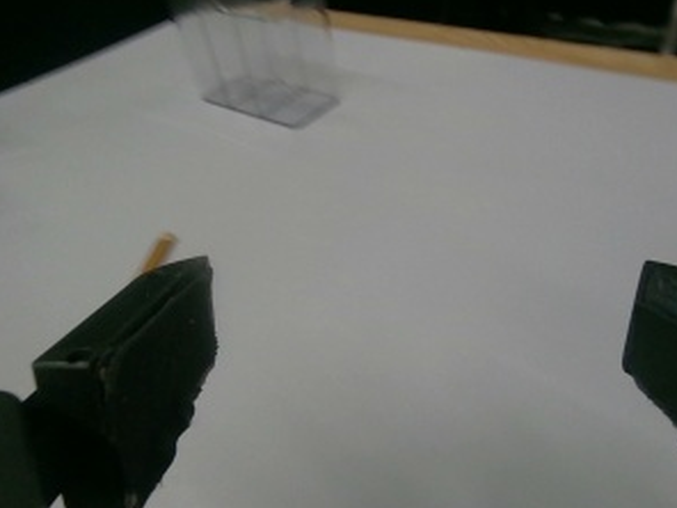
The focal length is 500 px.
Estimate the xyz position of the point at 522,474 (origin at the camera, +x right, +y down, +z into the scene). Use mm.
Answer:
(71, 85, 185)

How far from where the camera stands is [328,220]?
12.41 inches

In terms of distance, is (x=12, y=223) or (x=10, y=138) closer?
(x=12, y=223)

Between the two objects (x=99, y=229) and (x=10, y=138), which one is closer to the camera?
(x=99, y=229)

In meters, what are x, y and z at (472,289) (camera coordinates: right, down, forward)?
(0.070, 0.019, 0.256)

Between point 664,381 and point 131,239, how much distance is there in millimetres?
317

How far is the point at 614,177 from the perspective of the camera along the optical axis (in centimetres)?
30.4

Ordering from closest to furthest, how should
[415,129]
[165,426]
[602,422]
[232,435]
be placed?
[165,426], [602,422], [232,435], [415,129]

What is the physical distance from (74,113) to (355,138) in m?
0.291

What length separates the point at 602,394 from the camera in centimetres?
20.2

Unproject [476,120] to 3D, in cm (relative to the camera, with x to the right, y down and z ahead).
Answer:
(10.7, -10.3, 37.9)

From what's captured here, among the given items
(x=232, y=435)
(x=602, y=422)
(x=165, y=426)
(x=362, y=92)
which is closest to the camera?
(x=165, y=426)

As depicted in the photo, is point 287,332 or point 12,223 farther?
point 12,223

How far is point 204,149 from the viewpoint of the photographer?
40.4cm

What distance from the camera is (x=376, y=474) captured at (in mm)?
195

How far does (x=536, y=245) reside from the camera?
272mm

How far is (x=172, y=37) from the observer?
61.6 cm

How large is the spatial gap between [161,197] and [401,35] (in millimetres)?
364

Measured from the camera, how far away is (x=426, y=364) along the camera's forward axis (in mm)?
227

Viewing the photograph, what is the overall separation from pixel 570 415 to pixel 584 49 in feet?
1.392

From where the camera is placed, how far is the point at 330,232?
30.7 centimetres

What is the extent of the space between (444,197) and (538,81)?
17.9cm

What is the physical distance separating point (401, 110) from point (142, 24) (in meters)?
0.499
